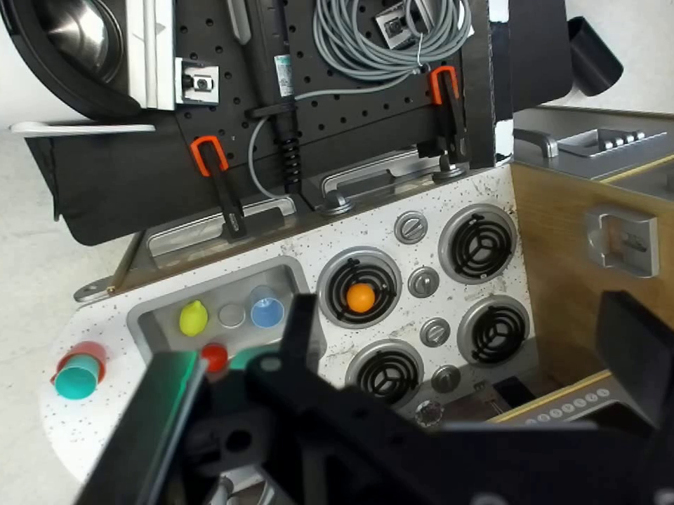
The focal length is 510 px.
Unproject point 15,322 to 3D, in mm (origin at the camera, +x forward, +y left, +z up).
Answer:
(1268, 754, -166)

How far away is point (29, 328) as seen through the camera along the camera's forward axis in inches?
50.34

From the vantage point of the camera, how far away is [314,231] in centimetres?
75.3

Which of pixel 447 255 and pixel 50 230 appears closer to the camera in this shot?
pixel 447 255

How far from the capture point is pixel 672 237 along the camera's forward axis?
51.2 cm

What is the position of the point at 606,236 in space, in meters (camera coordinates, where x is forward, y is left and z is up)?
(0.594, -0.322, 0.020)

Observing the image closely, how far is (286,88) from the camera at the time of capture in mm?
529

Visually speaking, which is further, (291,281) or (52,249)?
(52,249)

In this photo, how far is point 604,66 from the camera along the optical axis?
1.252 m

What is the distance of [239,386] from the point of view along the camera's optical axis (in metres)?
0.117

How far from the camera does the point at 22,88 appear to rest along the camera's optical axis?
451mm

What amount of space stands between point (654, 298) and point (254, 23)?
0.518 m

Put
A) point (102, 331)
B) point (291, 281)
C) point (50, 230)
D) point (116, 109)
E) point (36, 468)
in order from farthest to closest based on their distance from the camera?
point (36, 468) → point (50, 230) → point (291, 281) → point (102, 331) → point (116, 109)

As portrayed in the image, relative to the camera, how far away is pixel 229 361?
81.1 centimetres

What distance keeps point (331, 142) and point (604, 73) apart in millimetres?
1016

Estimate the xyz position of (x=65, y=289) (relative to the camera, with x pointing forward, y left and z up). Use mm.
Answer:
(1269, 640, -87)

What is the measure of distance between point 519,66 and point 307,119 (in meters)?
0.262

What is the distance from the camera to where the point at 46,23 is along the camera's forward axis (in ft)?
1.537

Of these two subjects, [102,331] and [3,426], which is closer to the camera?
[102,331]

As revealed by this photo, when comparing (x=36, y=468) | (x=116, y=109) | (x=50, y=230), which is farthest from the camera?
(x=36, y=468)

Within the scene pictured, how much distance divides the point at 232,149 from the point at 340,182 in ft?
1.118

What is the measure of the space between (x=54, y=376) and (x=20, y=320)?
676 millimetres

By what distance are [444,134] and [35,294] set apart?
109.0 centimetres
